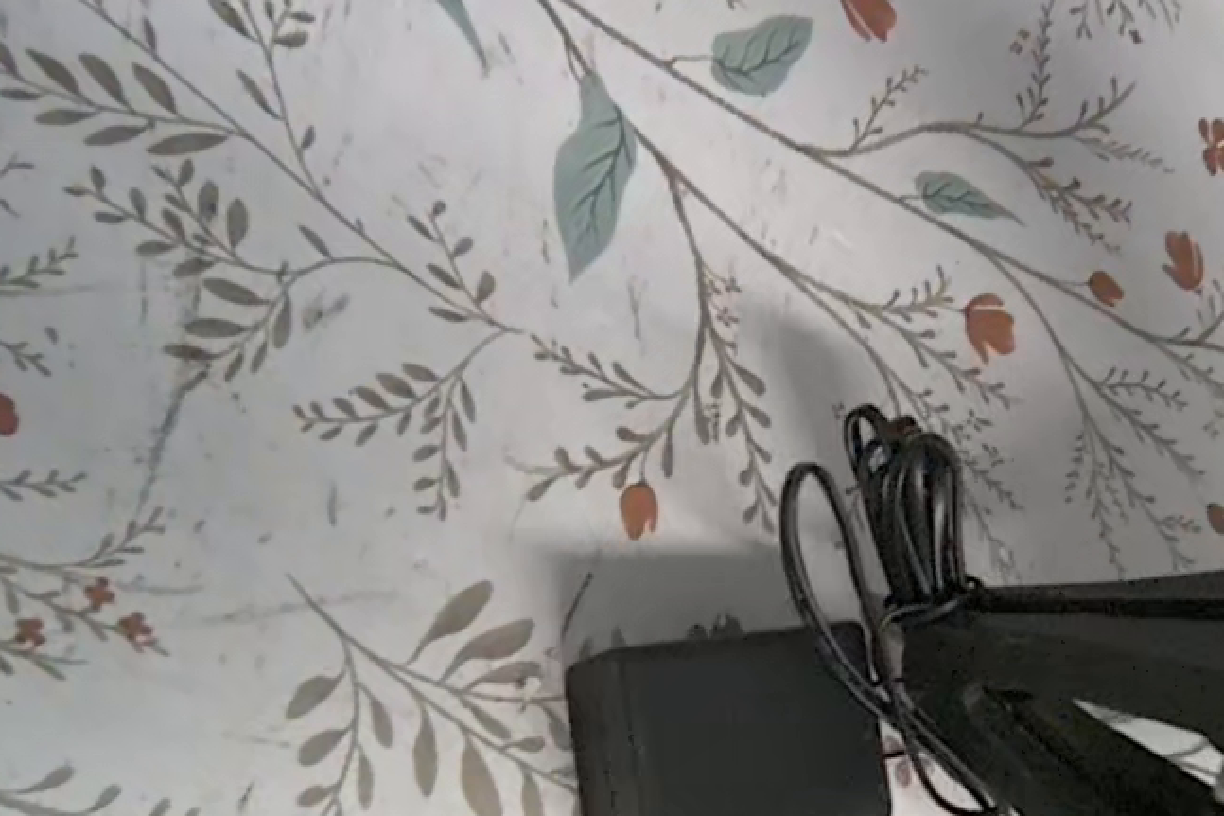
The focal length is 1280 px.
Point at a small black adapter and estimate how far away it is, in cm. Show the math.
Location: (729, 748)
Endpoints: (575, 770), (877, 727)
Size in pixels = √((877 - 575)² + (770 - 727)²) = 305 px
True size ≈ 5.3 cm
Depth = focal length · true size / size in pixels = 1280 · 5.3 / 305 = 22.2 cm
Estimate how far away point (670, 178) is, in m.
0.256
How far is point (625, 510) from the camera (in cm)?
23.8
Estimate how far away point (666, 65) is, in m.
0.261
